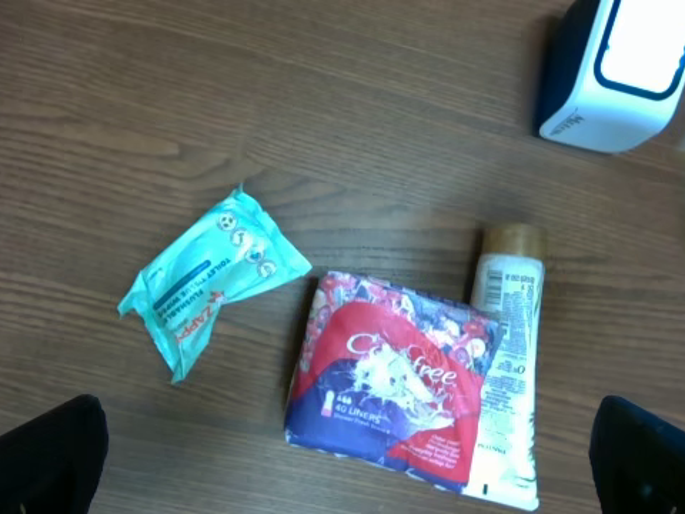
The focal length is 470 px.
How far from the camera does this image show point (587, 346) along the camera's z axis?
39.9 cm

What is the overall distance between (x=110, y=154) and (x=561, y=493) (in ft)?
1.483

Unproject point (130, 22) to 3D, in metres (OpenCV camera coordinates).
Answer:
(-0.166, -0.184, 0.361)

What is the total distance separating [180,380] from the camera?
342mm

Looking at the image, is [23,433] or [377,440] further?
[377,440]

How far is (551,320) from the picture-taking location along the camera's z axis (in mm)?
396

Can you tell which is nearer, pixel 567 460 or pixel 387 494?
pixel 387 494

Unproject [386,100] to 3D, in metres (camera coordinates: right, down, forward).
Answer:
(0.037, -0.131, 0.390)

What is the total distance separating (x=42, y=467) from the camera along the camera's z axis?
0.242 ft

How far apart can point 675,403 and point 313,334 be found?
13.35 inches

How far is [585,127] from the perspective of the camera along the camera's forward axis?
381 mm

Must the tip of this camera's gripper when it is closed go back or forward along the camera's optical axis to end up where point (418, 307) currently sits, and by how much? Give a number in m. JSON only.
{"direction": "forward", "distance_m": 0.219}

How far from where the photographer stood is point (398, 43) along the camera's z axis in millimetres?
397

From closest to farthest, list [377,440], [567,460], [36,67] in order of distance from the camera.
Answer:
1. [377,440]
2. [36,67]
3. [567,460]

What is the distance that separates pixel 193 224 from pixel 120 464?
18.2cm

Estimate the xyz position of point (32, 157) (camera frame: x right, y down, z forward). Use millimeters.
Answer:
(-230, -74, 339)

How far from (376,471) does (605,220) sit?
294mm

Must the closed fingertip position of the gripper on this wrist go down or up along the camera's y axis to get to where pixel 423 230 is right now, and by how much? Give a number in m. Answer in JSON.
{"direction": "up", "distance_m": 0.056}

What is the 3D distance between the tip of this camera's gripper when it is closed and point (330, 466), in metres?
0.288

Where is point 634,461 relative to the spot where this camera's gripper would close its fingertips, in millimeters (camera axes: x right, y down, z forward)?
(52, 1, -16)

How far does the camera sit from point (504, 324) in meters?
0.335

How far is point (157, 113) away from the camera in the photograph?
357 millimetres

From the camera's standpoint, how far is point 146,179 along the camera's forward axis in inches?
13.84

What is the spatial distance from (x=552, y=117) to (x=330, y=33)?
0.647ft

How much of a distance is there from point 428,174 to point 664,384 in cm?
28.0

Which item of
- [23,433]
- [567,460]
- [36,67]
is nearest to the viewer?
[23,433]
